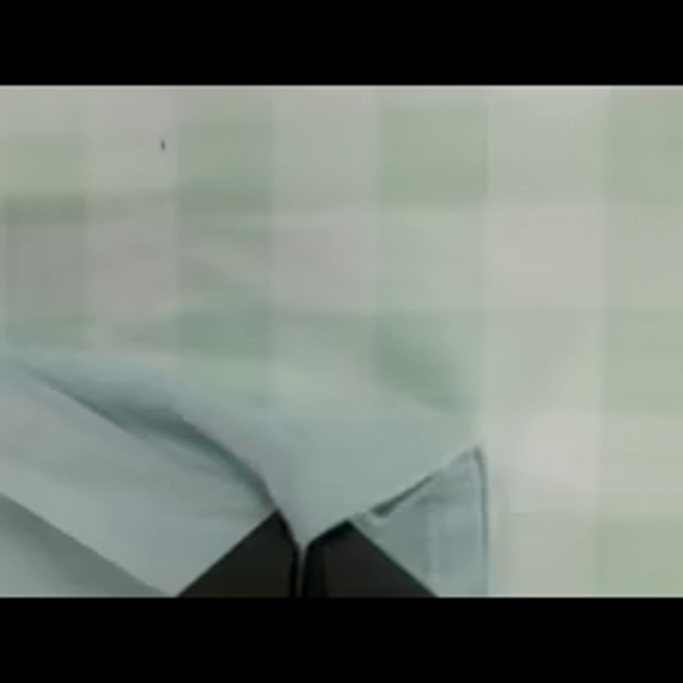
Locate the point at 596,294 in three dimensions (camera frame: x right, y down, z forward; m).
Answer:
(0.110, -0.031, 0.256)

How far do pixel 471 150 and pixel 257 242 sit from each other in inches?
3.51

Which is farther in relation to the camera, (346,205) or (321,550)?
(346,205)

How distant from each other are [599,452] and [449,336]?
6.9cm

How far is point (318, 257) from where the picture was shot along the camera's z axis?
0.914ft

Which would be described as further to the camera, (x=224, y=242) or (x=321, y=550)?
(x=224, y=242)

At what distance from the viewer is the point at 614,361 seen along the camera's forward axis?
0.840 ft

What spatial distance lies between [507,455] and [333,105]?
15.3cm

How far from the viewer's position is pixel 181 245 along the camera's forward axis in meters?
0.29

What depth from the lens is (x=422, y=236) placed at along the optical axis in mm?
269

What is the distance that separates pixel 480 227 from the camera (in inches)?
10.39

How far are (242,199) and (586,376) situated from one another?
0.15m

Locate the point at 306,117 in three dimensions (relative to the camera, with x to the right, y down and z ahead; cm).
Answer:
(0.4, -10.4, 27.7)

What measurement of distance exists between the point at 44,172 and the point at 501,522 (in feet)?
0.79

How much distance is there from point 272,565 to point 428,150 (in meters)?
0.18

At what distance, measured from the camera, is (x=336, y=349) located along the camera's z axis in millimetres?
280

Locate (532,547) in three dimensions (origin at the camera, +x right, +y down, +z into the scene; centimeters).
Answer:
(9.0, 6.4, 26.6)

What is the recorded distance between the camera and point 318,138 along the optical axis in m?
0.28

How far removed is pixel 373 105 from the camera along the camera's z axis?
0.893ft

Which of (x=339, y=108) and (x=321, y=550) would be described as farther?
(x=339, y=108)

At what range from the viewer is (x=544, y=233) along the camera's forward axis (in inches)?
10.19
